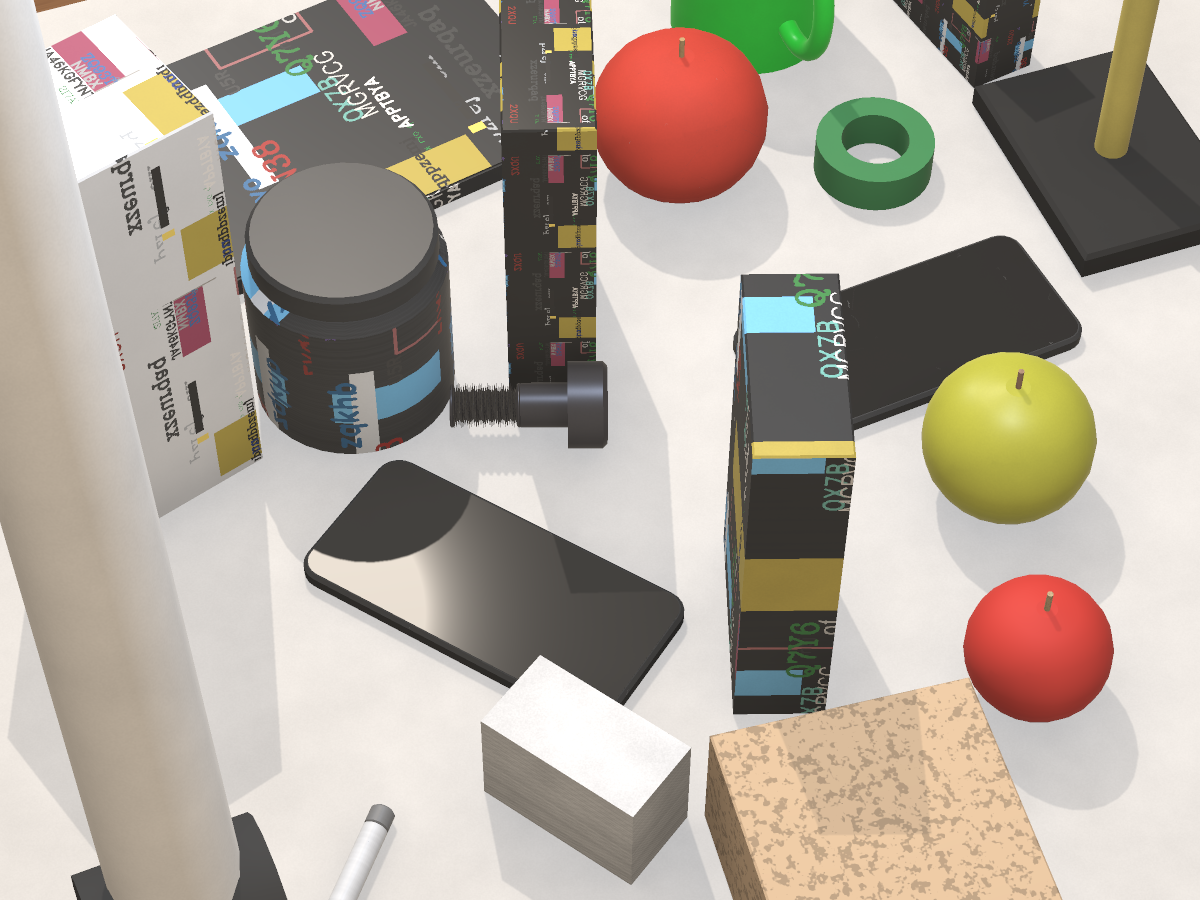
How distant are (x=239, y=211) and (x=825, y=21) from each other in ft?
0.938

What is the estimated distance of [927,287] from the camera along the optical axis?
1275 millimetres

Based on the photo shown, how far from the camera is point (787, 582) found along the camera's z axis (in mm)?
1068

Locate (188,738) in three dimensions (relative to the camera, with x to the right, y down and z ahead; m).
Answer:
(-0.119, 0.083, 0.810)

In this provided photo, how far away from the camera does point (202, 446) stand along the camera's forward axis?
1187 mm

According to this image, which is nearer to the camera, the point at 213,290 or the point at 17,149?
the point at 17,149

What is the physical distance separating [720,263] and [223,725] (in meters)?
0.328

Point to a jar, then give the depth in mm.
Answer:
(348, 308), 1147 mm

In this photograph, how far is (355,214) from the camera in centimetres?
117.3

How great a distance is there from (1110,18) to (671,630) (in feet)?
1.438

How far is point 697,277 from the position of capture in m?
1.289

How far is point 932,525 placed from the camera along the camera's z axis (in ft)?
3.940

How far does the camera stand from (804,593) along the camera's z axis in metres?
1.074

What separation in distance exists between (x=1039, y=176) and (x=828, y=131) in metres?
0.101

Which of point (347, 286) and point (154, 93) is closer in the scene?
point (154, 93)

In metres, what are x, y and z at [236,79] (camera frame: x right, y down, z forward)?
(-0.175, -0.179, 1.353)

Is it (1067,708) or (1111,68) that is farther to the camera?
(1111,68)

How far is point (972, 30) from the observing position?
1.345 meters
